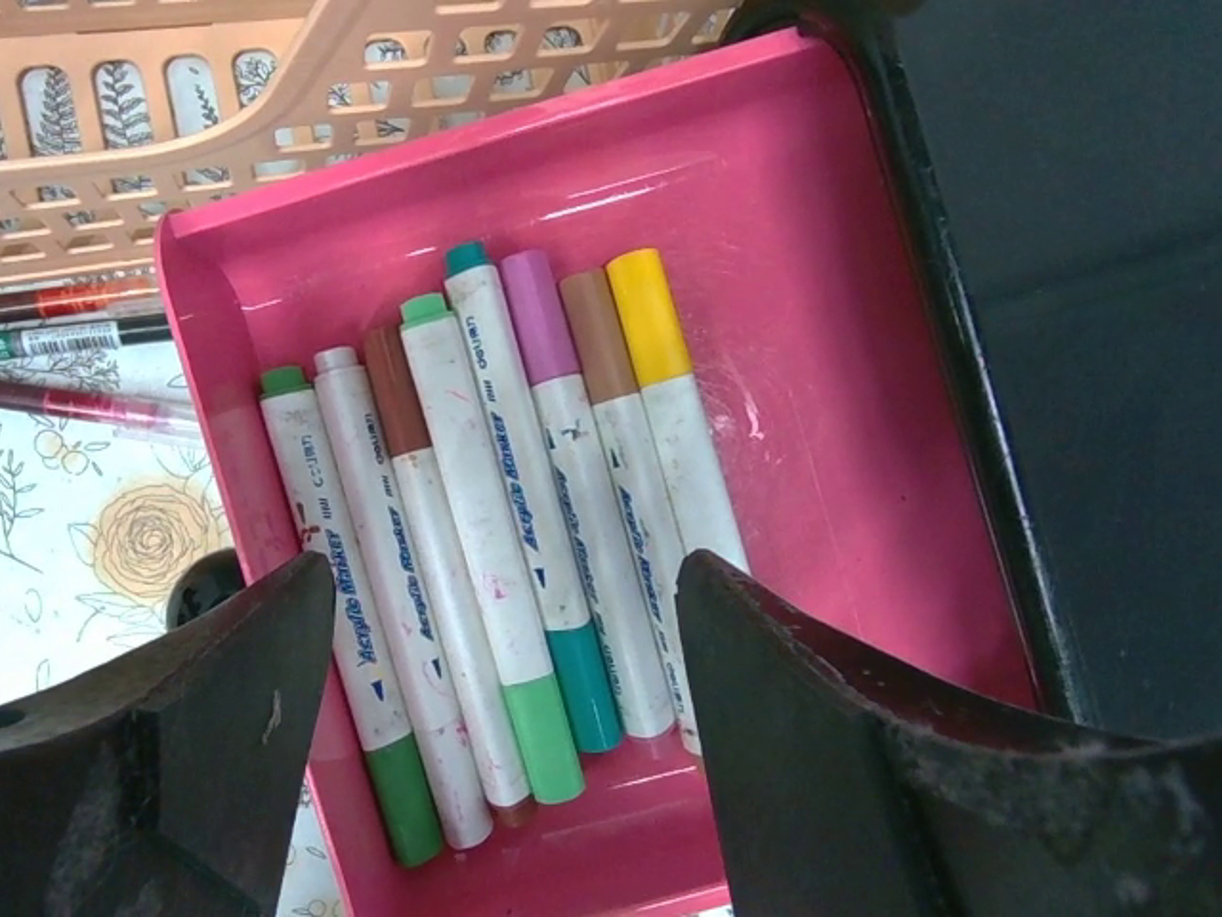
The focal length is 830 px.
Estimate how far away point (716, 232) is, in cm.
19.4
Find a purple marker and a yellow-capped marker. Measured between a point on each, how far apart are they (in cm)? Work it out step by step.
Purple marker: pixel (604, 558), depth ≈ 19.0 cm
Yellow-capped marker: pixel (638, 277), depth ≈ 18.6 cm
Difference in the image plane ≈ 6.4 cm
Depth difference = 19.0 − 18.6 = 0.4 cm
Distance = √(difference in the image plane² + depth difference²) = √(6.4² + 0.4²) = 6.4 cm
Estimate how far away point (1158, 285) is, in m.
0.15
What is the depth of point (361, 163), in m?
0.17
